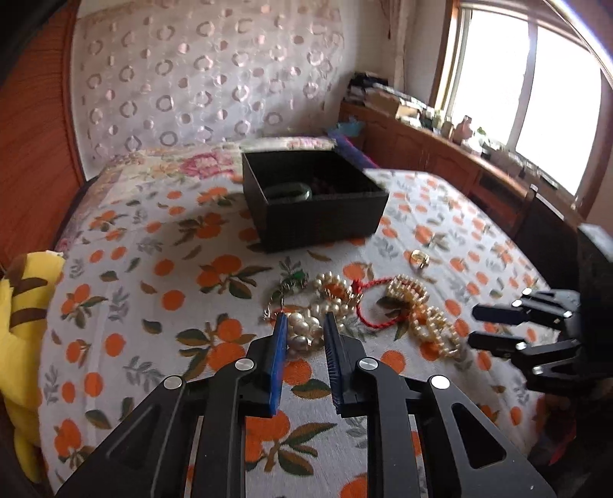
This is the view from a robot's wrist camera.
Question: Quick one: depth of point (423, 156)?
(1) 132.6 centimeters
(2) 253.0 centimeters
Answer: (1) 132.6 centimeters

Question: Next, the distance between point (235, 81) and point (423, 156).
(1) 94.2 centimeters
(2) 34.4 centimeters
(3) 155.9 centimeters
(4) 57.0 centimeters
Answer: (3) 155.9 centimeters

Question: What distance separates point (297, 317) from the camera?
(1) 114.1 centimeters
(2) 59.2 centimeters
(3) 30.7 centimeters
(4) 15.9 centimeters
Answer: (4) 15.9 centimeters

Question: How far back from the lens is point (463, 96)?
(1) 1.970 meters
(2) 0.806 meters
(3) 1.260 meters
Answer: (3) 1.260 meters

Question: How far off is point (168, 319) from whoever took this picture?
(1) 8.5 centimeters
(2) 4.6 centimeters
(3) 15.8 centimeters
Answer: (3) 15.8 centimeters

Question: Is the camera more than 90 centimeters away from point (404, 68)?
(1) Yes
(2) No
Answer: (1) Yes

